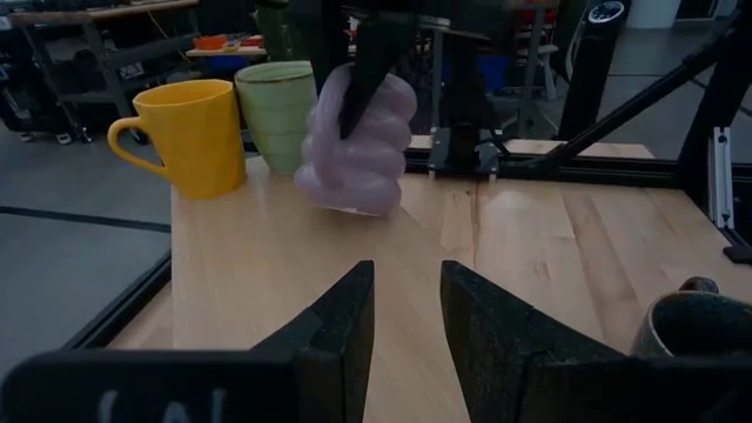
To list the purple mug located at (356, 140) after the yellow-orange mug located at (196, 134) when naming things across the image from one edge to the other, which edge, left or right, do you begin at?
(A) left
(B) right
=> (A)
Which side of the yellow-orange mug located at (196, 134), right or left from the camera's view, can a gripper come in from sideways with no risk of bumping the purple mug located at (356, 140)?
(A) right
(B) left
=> (B)
